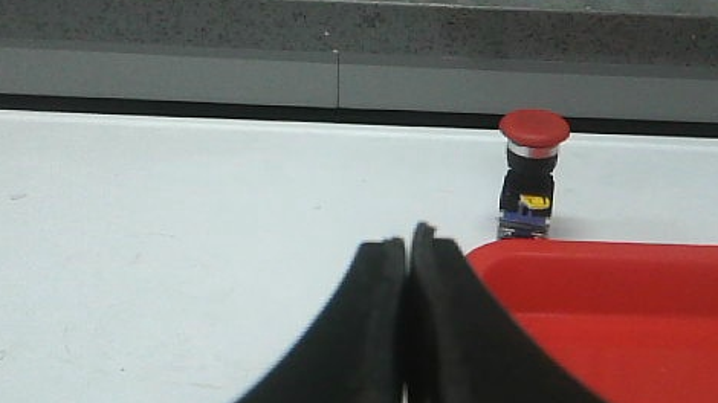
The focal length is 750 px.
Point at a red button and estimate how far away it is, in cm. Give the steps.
Position in the image: (529, 127)
Opposite edges: (500, 128), (569, 128)
Size in the image = 569 - 500 = 69 px
Real size ≈ 3.8 cm
Distance from the camera = focal length * real size / size in the image = 750 * 3.8 / 69 = 41.3 cm
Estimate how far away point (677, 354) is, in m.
0.36
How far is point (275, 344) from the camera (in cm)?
35.9
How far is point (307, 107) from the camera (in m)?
0.58
